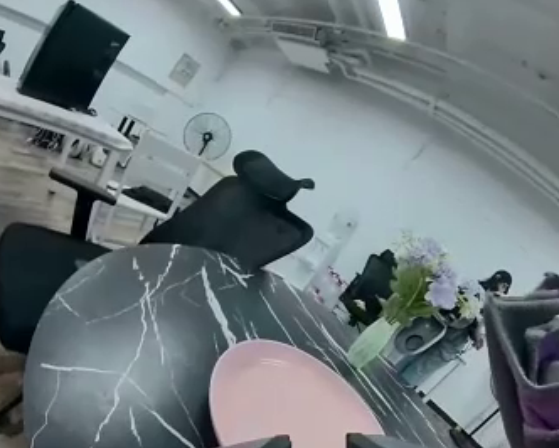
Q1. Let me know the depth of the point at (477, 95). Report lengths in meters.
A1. About 2.58 meters from the camera.

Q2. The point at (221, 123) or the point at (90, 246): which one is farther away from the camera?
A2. the point at (221, 123)

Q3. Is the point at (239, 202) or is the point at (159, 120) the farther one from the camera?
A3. The point at (159, 120).

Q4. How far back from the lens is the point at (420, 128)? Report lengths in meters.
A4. About 3.08 meters.

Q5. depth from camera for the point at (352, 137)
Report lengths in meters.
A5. About 3.45 meters.

